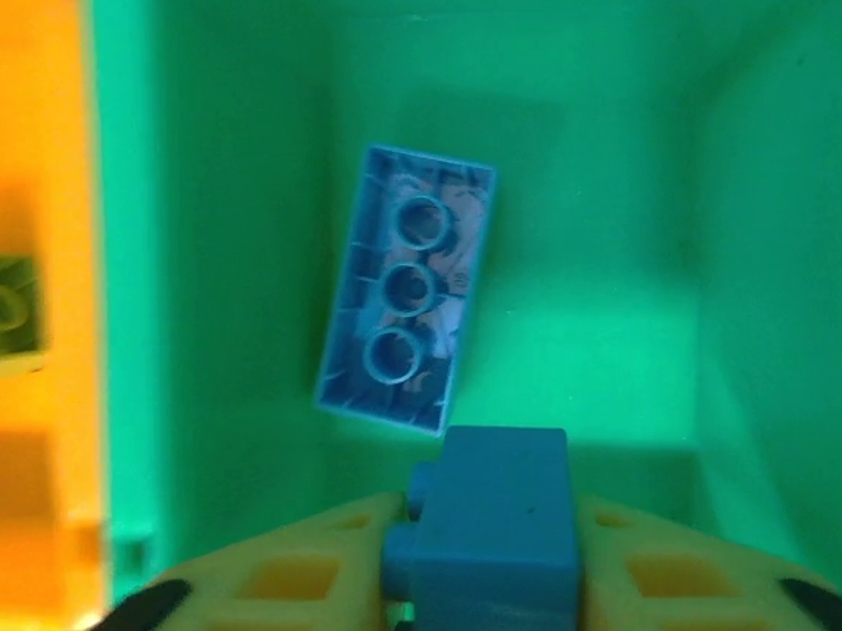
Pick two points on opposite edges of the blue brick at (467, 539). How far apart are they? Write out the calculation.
Physical size ≈ 2.4 cm
Edges: (385, 539), (578, 539)
Size in pixels = 578 − 385 = 193 px
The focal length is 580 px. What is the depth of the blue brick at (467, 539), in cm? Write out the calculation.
Distance from the camera = focal length × physical size ÷ size in pixels = 580 × 2.4 ÷ 193 = 7.2 cm
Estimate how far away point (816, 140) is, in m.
0.091
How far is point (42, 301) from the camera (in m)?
0.167
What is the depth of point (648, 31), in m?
0.149
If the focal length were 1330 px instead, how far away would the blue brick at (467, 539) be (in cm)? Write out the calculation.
Distance from the camera = focal length × physical size ÷ size in pixels = 1330 × 2.4 ÷ 193 = 16.5 cm
